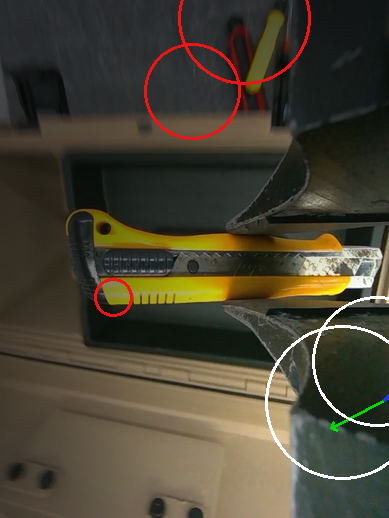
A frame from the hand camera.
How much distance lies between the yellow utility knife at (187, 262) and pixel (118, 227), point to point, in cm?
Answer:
2.9 centimeters
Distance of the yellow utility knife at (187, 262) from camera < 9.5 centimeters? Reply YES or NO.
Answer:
NO
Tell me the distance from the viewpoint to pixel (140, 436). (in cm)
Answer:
26.8 centimeters
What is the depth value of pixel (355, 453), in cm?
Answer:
3.0 centimeters
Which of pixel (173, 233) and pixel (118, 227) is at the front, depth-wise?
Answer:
pixel (118, 227)
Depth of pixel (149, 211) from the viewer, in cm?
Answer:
33.2 centimeters
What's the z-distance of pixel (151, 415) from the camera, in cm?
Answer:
28.8 centimeters
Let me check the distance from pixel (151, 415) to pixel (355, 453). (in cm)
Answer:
29.1 centimeters
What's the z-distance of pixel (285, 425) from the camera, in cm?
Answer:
27.5 centimeters
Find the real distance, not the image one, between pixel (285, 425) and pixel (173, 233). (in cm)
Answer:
21.1 centimeters
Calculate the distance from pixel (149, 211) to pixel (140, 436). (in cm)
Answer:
21.2 centimeters
